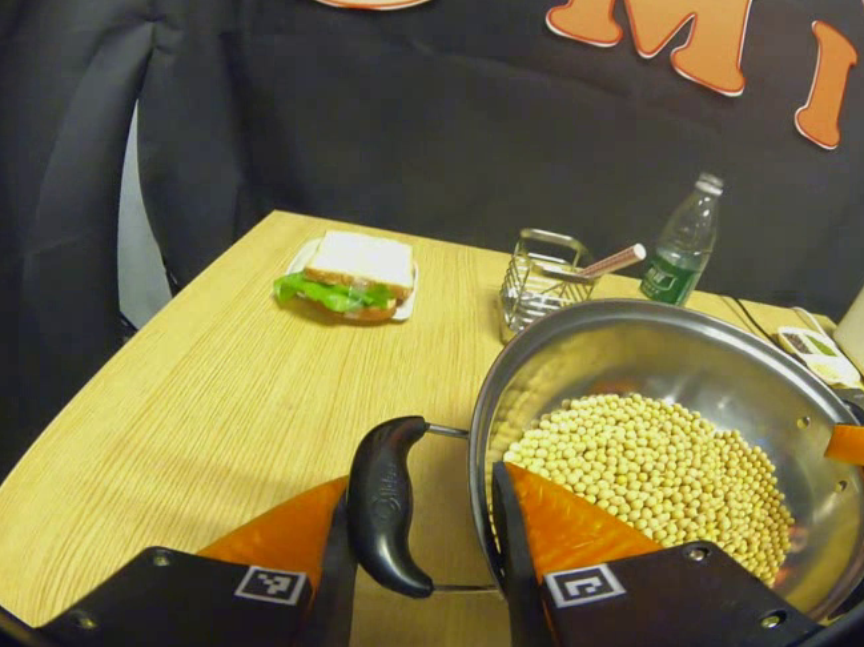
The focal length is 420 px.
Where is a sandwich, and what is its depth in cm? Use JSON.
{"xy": [354, 276], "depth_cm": 39.3}
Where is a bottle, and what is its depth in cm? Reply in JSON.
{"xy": [692, 226], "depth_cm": 40.0}
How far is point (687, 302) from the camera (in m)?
0.54
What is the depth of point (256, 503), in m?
0.21
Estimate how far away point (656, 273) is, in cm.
43.8
